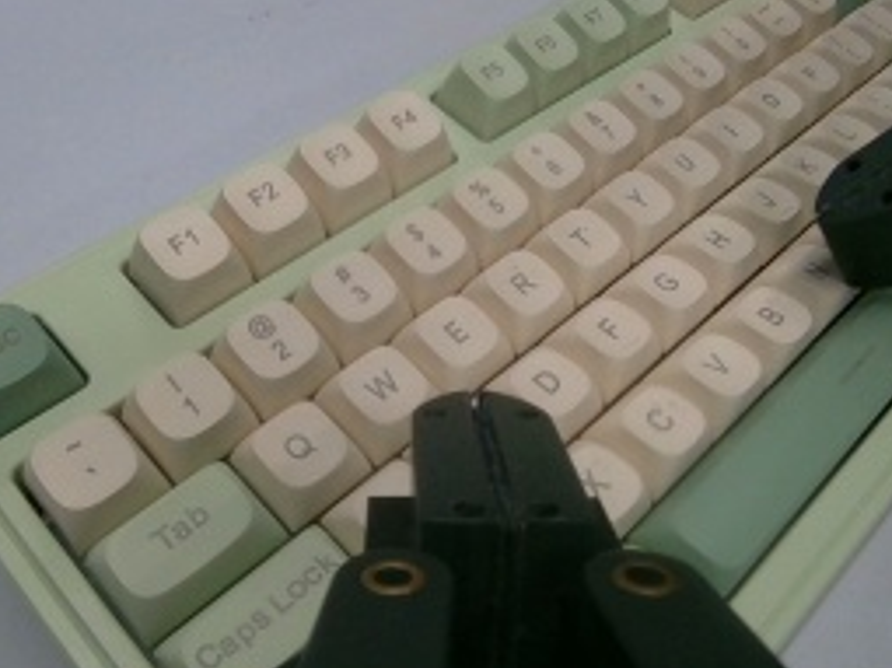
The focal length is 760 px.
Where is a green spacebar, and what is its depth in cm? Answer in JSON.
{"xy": [732, 505], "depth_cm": 13.1}
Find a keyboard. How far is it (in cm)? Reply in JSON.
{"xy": [533, 236], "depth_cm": 16.2}
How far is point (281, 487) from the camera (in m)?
0.125
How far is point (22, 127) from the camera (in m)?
0.216
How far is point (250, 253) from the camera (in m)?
0.150
